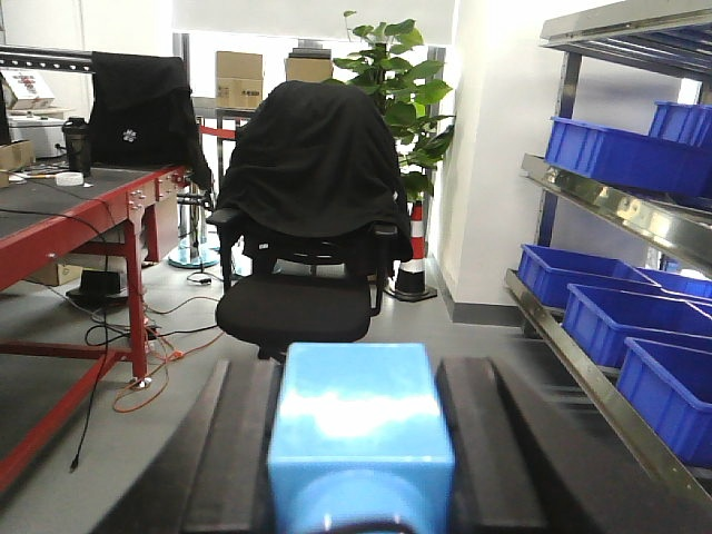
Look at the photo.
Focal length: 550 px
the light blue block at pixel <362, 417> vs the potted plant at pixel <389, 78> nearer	the light blue block
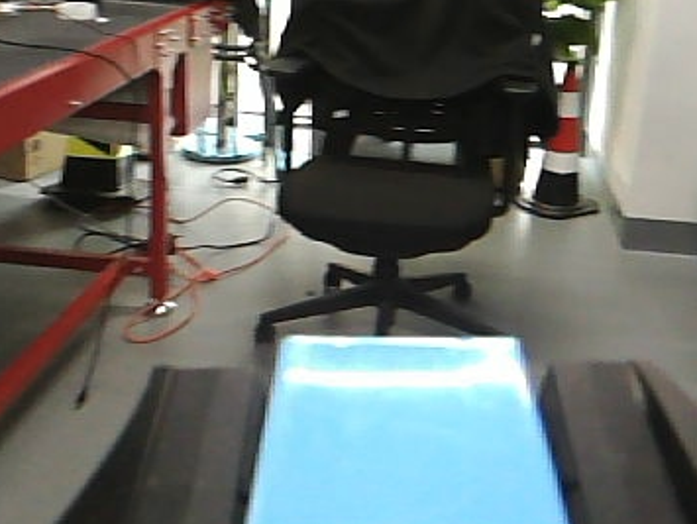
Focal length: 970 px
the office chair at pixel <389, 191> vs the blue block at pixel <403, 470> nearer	the blue block
